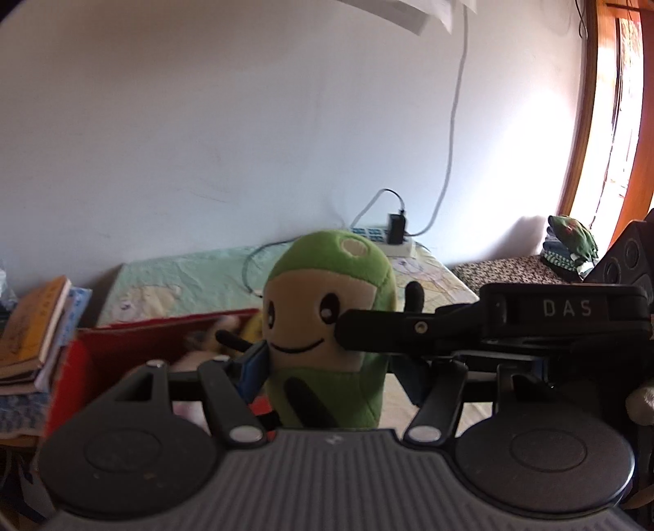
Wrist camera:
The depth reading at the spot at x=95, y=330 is 265 millimeters.
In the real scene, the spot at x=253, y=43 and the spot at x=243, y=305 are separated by 542 millimeters, point to point.
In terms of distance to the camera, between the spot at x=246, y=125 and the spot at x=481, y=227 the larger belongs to the spot at x=481, y=227.
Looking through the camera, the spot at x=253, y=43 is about 487 millimeters away.
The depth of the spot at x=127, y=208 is 565 millimeters.
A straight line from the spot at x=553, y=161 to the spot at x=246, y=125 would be 1195 millimeters long.
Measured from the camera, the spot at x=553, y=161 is 987 millimeters away.
